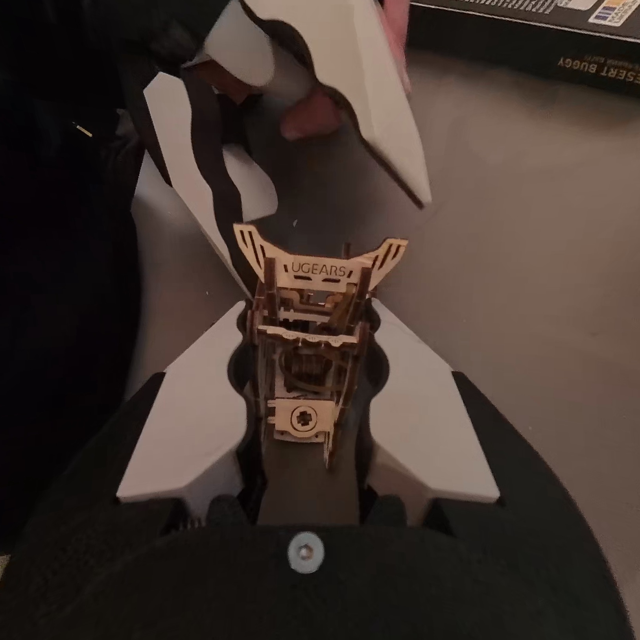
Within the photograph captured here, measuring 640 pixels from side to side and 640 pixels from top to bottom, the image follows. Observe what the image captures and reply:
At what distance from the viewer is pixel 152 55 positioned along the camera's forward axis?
134mm

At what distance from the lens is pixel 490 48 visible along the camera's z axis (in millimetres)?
172

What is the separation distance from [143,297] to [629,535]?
330 mm

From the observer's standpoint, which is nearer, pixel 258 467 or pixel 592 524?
pixel 592 524

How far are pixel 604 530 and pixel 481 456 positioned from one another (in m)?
0.090

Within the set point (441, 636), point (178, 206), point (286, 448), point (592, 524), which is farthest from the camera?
point (178, 206)

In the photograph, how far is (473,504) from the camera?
6.0cm

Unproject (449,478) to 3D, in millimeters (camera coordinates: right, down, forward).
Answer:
(26, 33, 64)

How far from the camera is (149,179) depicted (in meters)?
0.329

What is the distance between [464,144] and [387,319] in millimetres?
121

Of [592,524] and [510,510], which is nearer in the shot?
[510,510]

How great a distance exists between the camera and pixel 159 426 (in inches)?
2.83

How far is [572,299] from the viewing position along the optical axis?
0.135m

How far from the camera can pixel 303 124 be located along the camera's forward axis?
0.175 metres

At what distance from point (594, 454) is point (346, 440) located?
3.89 inches

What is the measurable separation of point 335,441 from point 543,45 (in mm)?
203

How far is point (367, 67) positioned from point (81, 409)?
0.269 metres

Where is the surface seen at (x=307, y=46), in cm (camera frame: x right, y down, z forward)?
(-0.4, -8.4, 10.2)

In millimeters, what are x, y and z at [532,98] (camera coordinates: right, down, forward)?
(104, -108, 166)

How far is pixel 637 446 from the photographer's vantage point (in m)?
0.114

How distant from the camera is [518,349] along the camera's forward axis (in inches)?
5.47

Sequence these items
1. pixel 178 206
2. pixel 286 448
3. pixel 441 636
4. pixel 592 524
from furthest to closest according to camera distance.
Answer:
1. pixel 178 206
2. pixel 286 448
3. pixel 592 524
4. pixel 441 636

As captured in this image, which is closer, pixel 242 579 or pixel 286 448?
pixel 242 579
